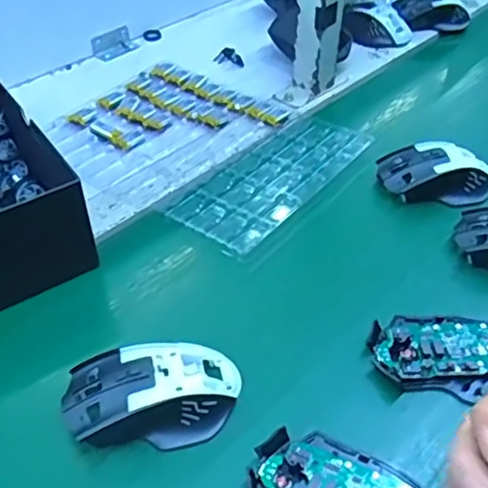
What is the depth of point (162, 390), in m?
0.392
